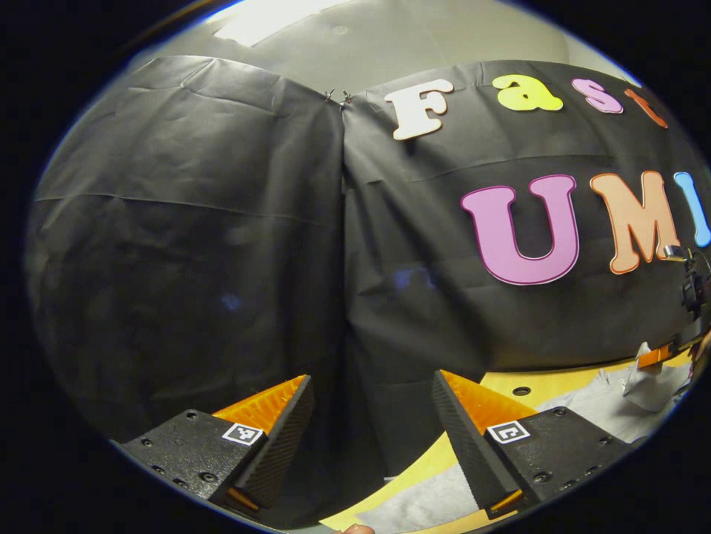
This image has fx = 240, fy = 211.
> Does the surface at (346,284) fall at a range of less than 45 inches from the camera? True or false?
True
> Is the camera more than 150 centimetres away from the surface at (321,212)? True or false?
False
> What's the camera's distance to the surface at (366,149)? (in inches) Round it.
Approximately 32 inches
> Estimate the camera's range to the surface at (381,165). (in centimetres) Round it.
Approximately 77 centimetres
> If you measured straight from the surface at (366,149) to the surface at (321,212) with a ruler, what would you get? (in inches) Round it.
Approximately 15 inches
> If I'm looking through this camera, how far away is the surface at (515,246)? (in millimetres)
Approximately 538 millimetres
